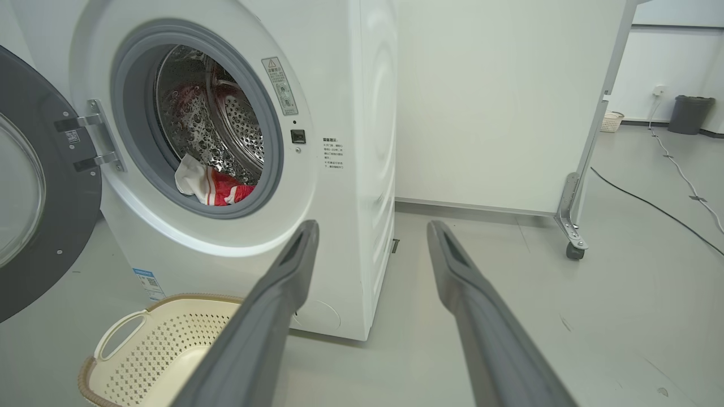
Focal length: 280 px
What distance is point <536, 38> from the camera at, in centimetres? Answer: 73.2
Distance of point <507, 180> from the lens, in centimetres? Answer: 97.0
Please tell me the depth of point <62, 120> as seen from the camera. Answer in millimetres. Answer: 441
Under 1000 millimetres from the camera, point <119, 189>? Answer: yep
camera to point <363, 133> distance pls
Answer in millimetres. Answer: 411
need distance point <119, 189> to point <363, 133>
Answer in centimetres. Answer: 51.5
